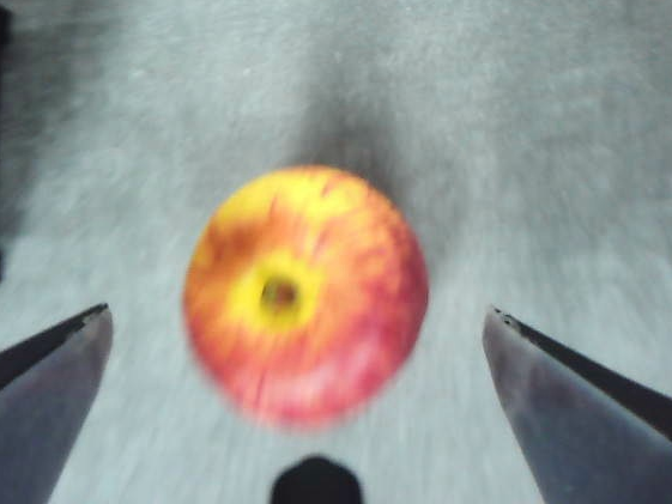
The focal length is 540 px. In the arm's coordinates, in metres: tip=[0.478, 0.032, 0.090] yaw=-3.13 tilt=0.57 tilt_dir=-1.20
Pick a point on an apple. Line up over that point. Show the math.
Apple: pixel (307, 291)
Where the gripper would land: (315, 318)
Error right in the picture: about -0.003 m
Error up in the picture: about 0.006 m
Picture right, in the arm's axes = (cos(yaw), sin(yaw)) = (cos(-3.13), sin(-3.13)) = (-1.000, -0.012)
Picture up, in the arm's axes = (-sin(yaw), cos(yaw)) = (0.012, -1.000)
Move = error right * picture right + error up * picture up = -0.003 * (-1.000, -0.012) + 0.006 * (0.012, -1.000) = (0.003, -0.006) m
Goal = tip + move = (0.478, 0.032) + (0.003, -0.006) = (0.481, 0.026) m
Length of the move = sqrt(0.003^2 + (-0.006)^2) = 0.007 m
Lined up to begin with (within 0.02 m)? 0.007 < 0.02, so yes
